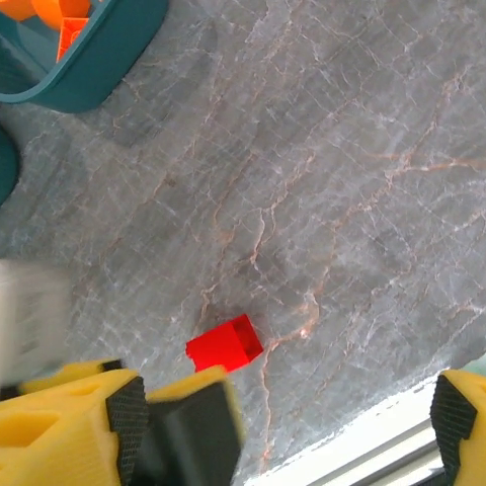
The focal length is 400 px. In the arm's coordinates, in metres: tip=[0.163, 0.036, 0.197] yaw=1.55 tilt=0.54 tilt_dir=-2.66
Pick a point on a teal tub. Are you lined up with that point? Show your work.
Teal tub: pixel (6, 56)
Going straight down, the gripper lands at: (362, 293)
Error right in the image: about -0.308 m
Error up in the image: about 0.203 m
Image right, in the arm's axes = (cos(yaw), sin(yaw)) = (cos(1.55), sin(1.55)) = (0.021, 1.000)
Image up, in the arm's axes = (-sin(yaw), cos(yaw)) = (-1.000, 0.021)
Move = error right * image right + error up * image up = -0.308 * (0.021, 1.000) + 0.203 * (-1.000, 0.021) = (-0.209, -0.304) m
Target = tip + move = (0.163, 0.036) + (-0.209, -0.304) = (-0.046, -0.268) m
Distance to move = sqrt((-0.209)^2 + (-0.304)^2) = 0.369 m
Lined up (within 0.02 m)? 0.369 >= 0.02, so no
